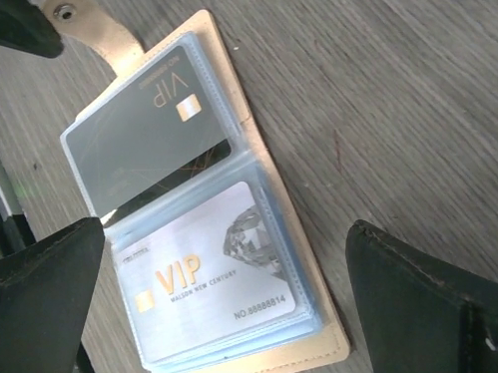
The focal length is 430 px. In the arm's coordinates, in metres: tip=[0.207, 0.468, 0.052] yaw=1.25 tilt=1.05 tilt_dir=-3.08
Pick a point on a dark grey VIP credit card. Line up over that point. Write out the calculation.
Dark grey VIP credit card: pixel (151, 141)
Where the gripper would land: (256, 226)
Offset right in the image: about -0.053 m
Offset up in the image: about 0.037 m
Image right, in the arm's axes = (cos(yaw), sin(yaw)) = (cos(1.25), sin(1.25)) = (0.315, 0.949)
Image up, in the arm's axes = (-sin(yaw), cos(yaw)) = (-0.949, 0.315)
Move = offset right * image right + offset up * image up = -0.053 * (0.315, 0.949) + 0.037 * (-0.949, 0.315) = (-0.052, -0.039) m
Goal = tip + move = (0.207, 0.468) + (-0.052, -0.039) = (0.155, 0.429) m
Distance to move = sqrt((-0.052)^2 + (-0.039)^2) = 0.065 m
Lined up before the move (within 0.02 m)? 0.065 >= 0.02, so no
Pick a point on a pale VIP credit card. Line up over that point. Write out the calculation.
Pale VIP credit card: pixel (201, 275)
Where the gripper would land: (256, 226)
Offset right in the image: about -0.028 m
Offset up in the image: about -0.022 m
Image right, in the arm's axes = (cos(yaw), sin(yaw)) = (cos(1.25), sin(1.25)) = (0.315, 0.949)
Image up, in the arm's axes = (-sin(yaw), cos(yaw)) = (-0.949, 0.315)
Move = offset right * image right + offset up * image up = -0.028 * (0.315, 0.949) + (-0.022) * (-0.949, 0.315) = (0.012, -0.034) m
Goal = tip + move = (0.207, 0.468) + (0.012, -0.034) = (0.219, 0.434) m
Distance to move = sqrt(0.012^2 + (-0.034)^2) = 0.036 m
Lined up before the move (within 0.02 m)? 0.036 >= 0.02, so no
